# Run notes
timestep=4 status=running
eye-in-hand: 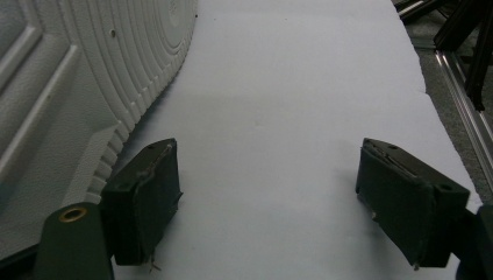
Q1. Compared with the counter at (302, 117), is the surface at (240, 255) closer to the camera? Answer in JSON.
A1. {"answer": true}

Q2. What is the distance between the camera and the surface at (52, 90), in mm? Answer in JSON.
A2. {"answer_mm": 63}

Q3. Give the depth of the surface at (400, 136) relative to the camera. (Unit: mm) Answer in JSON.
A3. {"answer_mm": 120}

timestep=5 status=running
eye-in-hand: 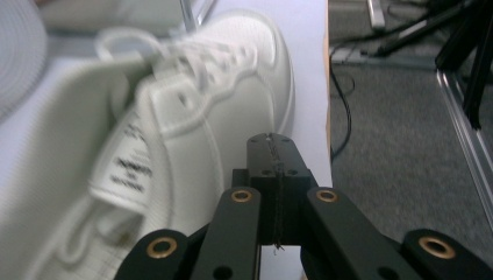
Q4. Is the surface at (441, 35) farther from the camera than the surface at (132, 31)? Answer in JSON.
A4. {"answer": true}

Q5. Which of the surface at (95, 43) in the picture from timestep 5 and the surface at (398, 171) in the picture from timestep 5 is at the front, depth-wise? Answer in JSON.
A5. {"answer": "surface at (95, 43) in the picture from timestep 5"}

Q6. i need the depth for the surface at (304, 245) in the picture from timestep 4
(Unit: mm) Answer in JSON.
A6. {"answer_mm": 95}

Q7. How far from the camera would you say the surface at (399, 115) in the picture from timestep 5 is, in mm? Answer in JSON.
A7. {"answer_mm": 1031}

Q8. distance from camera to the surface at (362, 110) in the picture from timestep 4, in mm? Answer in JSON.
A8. {"answer_mm": 129}

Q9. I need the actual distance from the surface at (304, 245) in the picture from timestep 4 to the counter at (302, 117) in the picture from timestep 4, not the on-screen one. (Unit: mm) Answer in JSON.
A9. {"answer_mm": 61}

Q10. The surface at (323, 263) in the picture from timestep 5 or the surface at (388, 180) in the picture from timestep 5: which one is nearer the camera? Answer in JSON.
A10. {"answer": "surface at (323, 263) in the picture from timestep 5"}

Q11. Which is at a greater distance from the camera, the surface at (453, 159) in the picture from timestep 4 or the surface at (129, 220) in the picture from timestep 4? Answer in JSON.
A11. {"answer": "surface at (453, 159) in the picture from timestep 4"}

